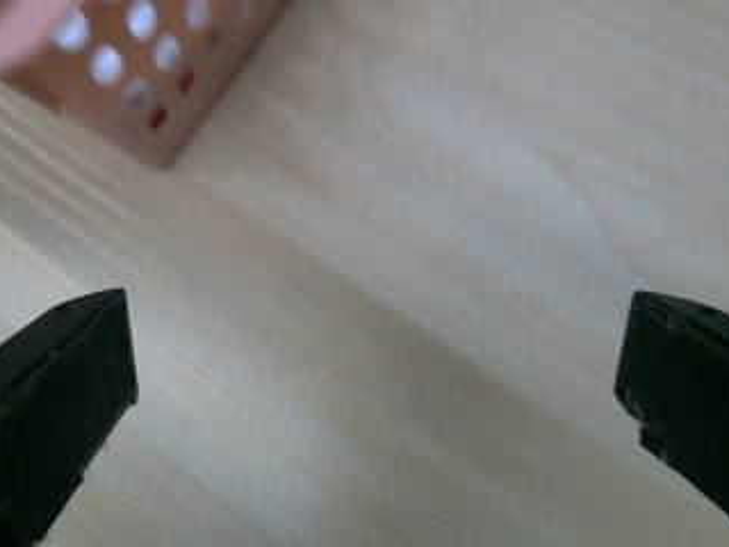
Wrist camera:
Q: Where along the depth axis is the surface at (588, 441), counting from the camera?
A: around 15.0 cm
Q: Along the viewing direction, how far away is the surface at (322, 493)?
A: around 15.3 cm
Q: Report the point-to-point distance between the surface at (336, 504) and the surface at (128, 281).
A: around 10.1 cm
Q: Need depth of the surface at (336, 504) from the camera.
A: around 15.2 cm
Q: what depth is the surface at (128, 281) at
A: around 16.7 cm
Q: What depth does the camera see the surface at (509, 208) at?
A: around 16.2 cm
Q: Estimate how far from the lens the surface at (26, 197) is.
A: around 17.4 cm
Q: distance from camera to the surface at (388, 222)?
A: around 16.4 cm
